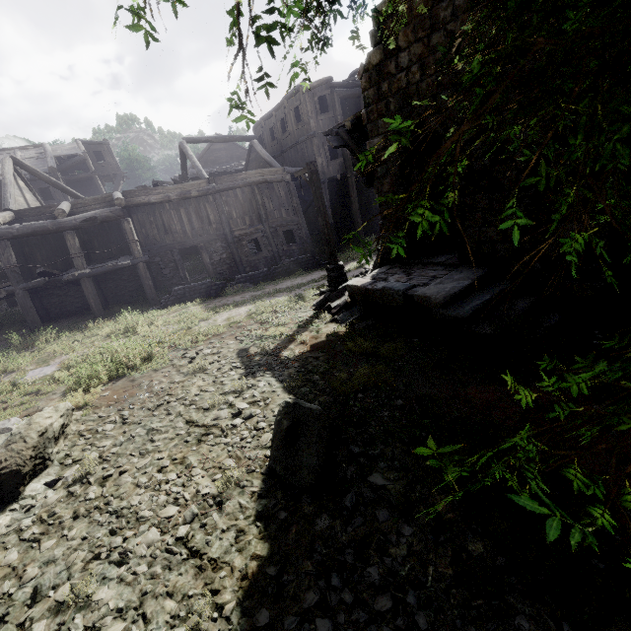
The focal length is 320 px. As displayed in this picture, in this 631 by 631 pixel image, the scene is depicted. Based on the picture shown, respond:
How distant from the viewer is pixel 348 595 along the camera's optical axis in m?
2.98

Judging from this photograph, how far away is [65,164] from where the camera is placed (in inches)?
1051

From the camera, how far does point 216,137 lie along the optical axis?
21.5 meters

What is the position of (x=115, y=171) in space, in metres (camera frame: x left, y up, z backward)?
(19.31, 13.97, -30.52)

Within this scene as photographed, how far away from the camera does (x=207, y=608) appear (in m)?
3.02

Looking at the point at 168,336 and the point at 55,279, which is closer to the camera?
the point at 168,336

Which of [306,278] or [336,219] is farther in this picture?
[336,219]

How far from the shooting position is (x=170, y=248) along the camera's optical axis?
56.9 ft

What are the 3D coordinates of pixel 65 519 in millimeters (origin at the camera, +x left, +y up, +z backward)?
(3336, -2717, -4211)

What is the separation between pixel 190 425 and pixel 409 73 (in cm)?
982

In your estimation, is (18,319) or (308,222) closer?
(18,319)

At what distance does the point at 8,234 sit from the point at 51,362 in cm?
714

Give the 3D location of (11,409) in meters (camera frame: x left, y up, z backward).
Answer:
(6.84, -2.12, -7.10)

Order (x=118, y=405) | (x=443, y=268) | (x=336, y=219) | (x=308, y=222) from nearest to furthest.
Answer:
(x=118, y=405) < (x=443, y=268) < (x=336, y=219) < (x=308, y=222)

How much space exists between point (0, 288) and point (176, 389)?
457 inches

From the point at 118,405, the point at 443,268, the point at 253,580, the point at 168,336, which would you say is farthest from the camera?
the point at 168,336

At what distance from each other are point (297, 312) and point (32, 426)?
7.51 metres

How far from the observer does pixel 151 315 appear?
13.2 m

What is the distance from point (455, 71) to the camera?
7316 mm

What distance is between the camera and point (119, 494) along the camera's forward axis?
4492 millimetres

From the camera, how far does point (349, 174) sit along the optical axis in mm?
21969

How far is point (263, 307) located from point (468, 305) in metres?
7.05

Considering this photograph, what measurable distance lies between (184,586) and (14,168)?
2379 cm
